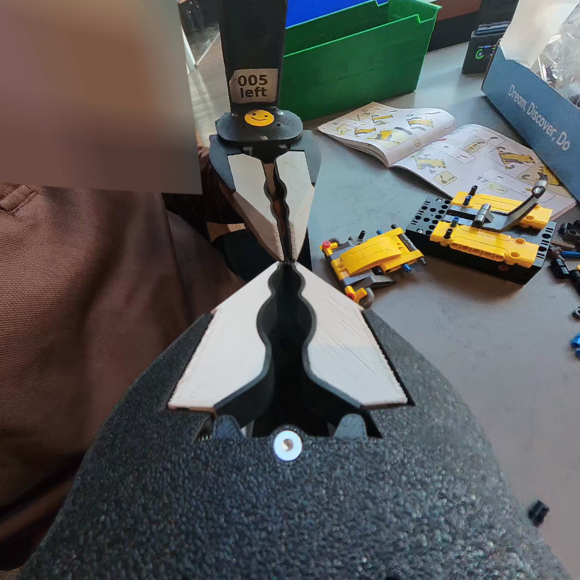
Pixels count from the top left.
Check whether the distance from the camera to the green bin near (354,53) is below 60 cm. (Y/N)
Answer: Y.
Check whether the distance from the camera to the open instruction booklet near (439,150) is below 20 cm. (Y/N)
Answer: N.
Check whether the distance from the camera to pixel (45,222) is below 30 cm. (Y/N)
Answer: Y.
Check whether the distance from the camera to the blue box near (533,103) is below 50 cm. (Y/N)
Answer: Y.
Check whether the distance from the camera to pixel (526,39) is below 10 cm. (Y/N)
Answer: N.
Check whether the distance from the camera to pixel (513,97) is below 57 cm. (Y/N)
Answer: Y.
